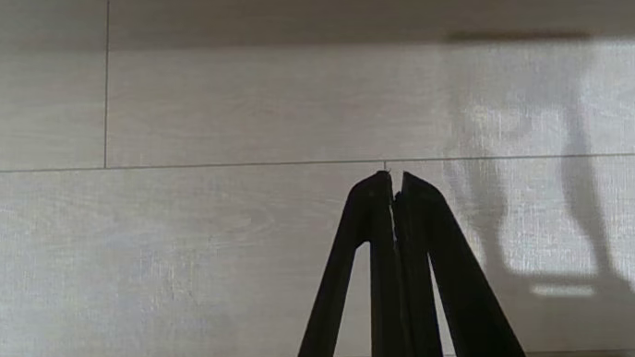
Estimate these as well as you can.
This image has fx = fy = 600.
Depth of pixel [143, 41] from the viewer?

About 65.0cm.

What's the spatial distance between pixel [181, 66] and pixel [346, 4]?

About 18.5cm.

How far is pixel [346, 4] from me, looking through this camera?

About 64.3cm.

Distance, pixel [0, 148] to pixel [121, 143]?

About 12.8cm.

How far off is pixel [143, 41] from pixel [132, 48]?

About 1.4cm.

